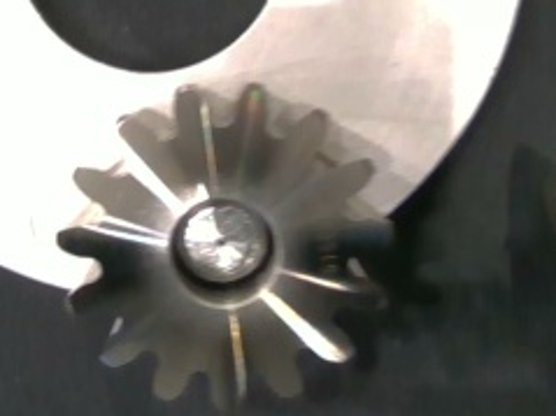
In camera coordinates, the point at [308, 324] has a depth of 10.8cm.
In camera coordinates, the point at [526, 368] has a depth of 16.5cm.
In camera coordinates, the point at [512, 173] has a depth of 15.7cm.
In camera coordinates, the point at [8, 384] has a depth of 15.7cm.
In camera coordinates, the point at [180, 328] has a depth of 10.9cm.
In camera coordinates, the point at [405, 59] has a depth of 14.6cm.
